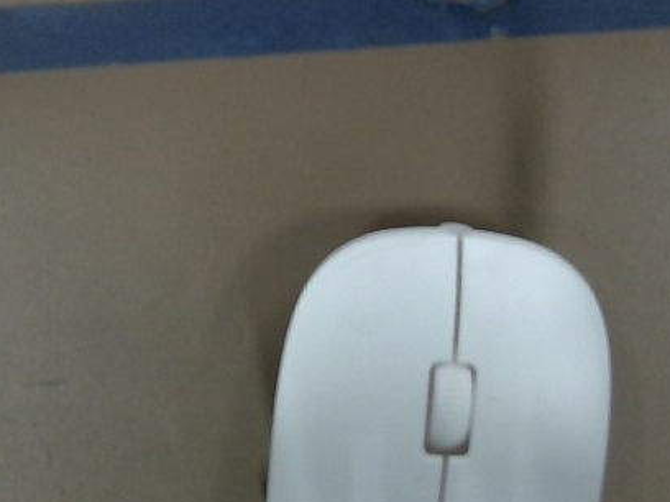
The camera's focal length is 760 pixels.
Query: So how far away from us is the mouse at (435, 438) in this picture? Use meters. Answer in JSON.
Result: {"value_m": 0.127}
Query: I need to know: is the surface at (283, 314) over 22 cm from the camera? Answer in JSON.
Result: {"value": false}
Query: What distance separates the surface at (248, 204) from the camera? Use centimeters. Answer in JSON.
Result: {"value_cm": 13.6}
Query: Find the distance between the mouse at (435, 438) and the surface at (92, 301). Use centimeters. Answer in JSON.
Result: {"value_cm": 6.7}
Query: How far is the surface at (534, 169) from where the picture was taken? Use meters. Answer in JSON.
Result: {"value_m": 0.135}
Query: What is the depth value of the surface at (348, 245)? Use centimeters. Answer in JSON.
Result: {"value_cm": 12.6}
